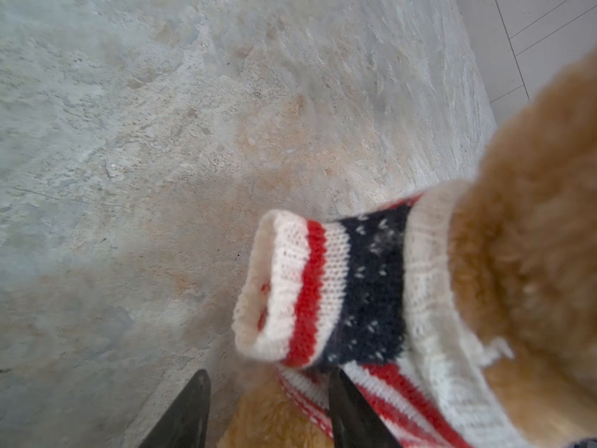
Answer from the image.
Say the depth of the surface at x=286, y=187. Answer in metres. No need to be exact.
0.19
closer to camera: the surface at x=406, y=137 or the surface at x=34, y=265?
surface at x=34, y=265
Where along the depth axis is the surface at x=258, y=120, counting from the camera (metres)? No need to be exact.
0.19
